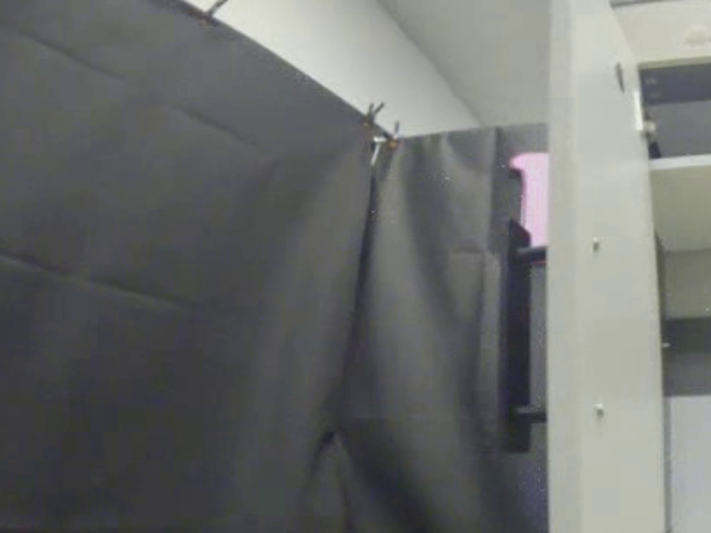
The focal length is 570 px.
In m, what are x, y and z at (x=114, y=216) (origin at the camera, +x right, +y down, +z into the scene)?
(-0.419, -0.117, 0.894)

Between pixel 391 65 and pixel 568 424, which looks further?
pixel 391 65

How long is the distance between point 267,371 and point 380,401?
0.242 meters

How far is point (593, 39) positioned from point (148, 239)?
0.780 m

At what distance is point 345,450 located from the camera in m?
1.085

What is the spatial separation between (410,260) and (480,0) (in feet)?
6.071

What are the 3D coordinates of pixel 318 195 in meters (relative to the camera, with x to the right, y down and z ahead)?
(-0.093, -0.185, 1.294)

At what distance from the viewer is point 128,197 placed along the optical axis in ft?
3.022

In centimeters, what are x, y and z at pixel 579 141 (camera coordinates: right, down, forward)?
(11.5, -8.2, 28.3)

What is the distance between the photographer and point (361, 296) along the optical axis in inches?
48.47

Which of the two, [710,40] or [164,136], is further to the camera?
[164,136]

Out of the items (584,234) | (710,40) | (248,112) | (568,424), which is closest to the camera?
(568,424)

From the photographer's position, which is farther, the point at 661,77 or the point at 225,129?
the point at 225,129

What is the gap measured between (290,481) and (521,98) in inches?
107.79

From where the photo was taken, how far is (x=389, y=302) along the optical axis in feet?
3.903

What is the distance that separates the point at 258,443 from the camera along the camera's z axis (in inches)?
37.33

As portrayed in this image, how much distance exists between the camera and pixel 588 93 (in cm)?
32.4

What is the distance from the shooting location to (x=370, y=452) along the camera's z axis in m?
1.052

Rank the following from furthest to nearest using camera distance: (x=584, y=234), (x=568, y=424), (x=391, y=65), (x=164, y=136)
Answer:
(x=391, y=65) → (x=164, y=136) → (x=584, y=234) → (x=568, y=424)

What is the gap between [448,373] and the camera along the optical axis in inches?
41.50

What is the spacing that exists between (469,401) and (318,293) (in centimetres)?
41.6

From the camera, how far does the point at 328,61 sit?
6.760 ft

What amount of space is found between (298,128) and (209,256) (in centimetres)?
46.0
